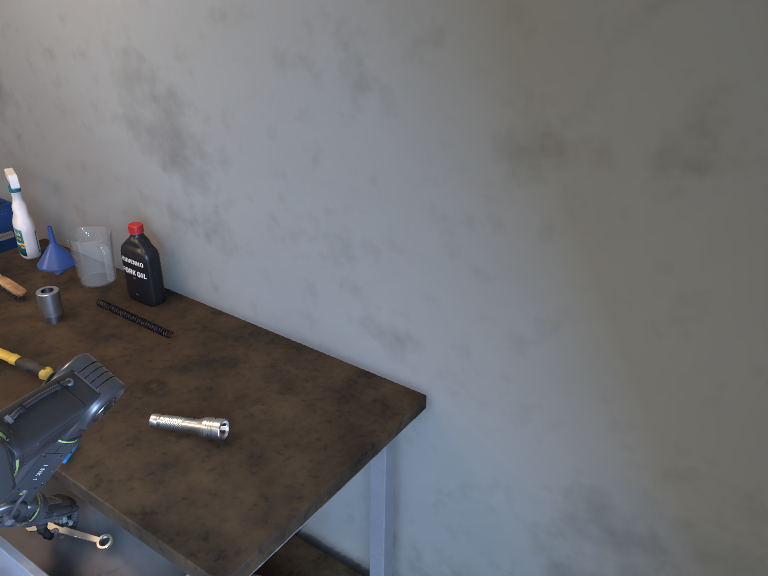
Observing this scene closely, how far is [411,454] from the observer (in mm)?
1646

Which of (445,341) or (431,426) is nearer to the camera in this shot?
(445,341)

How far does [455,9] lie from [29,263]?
1.59m

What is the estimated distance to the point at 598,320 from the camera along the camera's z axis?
1.23 m

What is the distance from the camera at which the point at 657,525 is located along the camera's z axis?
1.32 metres

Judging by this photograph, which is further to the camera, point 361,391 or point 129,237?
point 129,237

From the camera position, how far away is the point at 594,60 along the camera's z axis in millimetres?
1062

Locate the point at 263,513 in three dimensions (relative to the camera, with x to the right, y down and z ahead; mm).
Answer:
(-214, 401, 1219)

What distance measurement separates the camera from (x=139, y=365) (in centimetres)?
162.8

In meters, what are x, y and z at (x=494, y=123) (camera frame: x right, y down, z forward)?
(0.193, -0.288, 1.199)

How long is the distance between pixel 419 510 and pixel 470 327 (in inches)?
22.51

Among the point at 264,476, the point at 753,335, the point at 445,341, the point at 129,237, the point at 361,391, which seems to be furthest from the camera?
the point at 129,237

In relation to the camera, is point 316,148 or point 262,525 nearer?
point 262,525

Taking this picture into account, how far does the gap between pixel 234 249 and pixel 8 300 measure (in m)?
0.69

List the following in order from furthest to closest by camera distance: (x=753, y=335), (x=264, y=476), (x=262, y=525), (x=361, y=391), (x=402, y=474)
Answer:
(x=402, y=474) > (x=361, y=391) > (x=264, y=476) > (x=262, y=525) > (x=753, y=335)

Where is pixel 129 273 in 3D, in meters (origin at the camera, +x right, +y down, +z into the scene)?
(-0.693, -0.040, 1.868)

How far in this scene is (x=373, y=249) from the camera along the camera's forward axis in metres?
1.47

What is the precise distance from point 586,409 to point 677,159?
0.51m

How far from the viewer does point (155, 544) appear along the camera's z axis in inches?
46.20

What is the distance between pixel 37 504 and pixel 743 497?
1245 mm

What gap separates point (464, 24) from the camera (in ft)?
3.81

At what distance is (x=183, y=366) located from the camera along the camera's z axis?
5.335 feet

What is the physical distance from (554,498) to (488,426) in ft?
0.66
